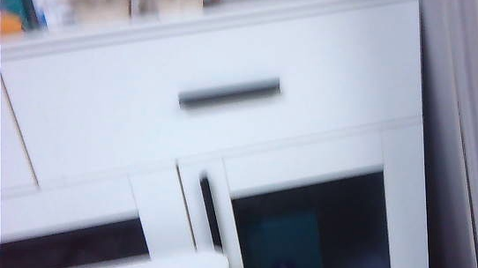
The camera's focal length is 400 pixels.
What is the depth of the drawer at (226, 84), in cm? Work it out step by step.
Real size: about 58.7 cm
Edge pixels: (18, 122), (418, 50)
Size in pixels = sqrt((418 - 18)^2 + (122 - 50)^2) = 406 px
Distance from the camera = focal length * real size / size in pixels = 400 * 58.7 / 406 = 57.8 cm
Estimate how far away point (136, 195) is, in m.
0.62
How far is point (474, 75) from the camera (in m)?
0.53
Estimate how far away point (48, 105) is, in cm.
56.2
